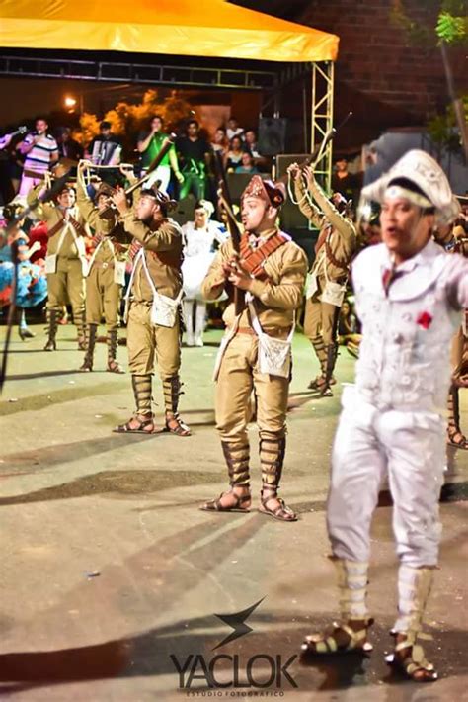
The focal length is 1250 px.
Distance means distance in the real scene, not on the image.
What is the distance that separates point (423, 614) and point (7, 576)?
2391 millimetres

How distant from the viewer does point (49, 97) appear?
22266 millimetres

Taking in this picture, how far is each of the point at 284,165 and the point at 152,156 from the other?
3.58 meters

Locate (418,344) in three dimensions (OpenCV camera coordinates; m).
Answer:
(0.79, -0.03, 5.36)

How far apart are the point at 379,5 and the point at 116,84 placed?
213 inches

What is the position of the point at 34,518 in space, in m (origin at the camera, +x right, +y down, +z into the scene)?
(-1.30, 1.09, 8.12)

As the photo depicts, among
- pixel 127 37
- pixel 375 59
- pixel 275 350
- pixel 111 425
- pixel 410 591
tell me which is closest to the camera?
pixel 410 591

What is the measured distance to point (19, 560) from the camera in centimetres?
716

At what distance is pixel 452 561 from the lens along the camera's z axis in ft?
24.2

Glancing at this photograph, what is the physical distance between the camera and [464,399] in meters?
13.3

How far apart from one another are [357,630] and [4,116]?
57.7ft

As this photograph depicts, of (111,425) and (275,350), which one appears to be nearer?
(275,350)

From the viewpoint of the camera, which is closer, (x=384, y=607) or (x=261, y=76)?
(x=384, y=607)

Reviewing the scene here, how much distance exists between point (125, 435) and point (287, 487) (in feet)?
6.99

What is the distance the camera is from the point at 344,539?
5605mm

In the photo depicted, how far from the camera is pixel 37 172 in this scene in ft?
65.7

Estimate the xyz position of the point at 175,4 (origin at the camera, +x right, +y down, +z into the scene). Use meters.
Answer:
(-0.96, -5.65, 20.34)

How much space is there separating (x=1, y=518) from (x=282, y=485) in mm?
2181

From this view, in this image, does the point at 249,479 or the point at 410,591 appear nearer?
the point at 410,591

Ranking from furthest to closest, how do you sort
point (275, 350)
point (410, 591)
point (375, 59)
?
point (375, 59), point (275, 350), point (410, 591)

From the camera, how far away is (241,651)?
19.1ft

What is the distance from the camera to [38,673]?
548 centimetres

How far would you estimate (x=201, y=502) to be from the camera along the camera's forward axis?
338 inches
